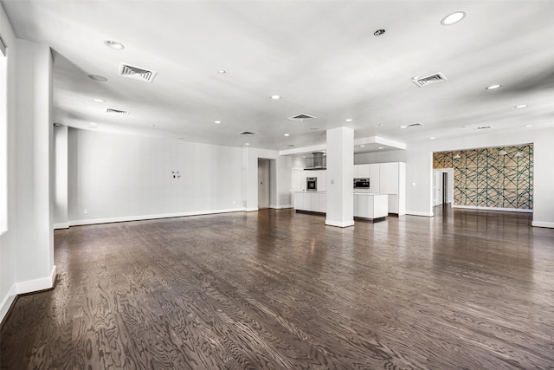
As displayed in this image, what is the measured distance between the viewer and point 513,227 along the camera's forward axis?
6.79m

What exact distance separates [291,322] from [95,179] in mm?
7520

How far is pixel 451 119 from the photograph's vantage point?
586 centimetres

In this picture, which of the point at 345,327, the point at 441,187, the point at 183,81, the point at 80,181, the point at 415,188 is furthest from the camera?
the point at 441,187

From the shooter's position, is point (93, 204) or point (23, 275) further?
point (93, 204)

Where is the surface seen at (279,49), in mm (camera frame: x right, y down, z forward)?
(24, -1512, 2783)

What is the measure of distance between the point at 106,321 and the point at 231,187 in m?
8.20

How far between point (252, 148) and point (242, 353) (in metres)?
9.25

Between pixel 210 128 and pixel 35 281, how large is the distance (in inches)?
196

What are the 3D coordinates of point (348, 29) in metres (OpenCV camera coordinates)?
(0.69, -1.51, 2.41)

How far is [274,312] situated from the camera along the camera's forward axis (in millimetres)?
2287

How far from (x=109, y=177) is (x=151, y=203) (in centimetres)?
143

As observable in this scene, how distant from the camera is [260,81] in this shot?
3670 millimetres

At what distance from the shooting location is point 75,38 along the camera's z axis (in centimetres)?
262

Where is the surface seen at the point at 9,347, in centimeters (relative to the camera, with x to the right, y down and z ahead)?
(-193, 117, 179)

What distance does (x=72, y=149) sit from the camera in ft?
22.6

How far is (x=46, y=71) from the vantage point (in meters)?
2.80

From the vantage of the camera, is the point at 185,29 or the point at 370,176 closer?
the point at 185,29

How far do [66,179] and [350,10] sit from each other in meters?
7.59

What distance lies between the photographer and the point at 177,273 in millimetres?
3322

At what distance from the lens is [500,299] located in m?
2.54

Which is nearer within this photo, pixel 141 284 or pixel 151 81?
pixel 141 284

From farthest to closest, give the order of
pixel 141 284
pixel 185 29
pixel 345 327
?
pixel 141 284 → pixel 185 29 → pixel 345 327
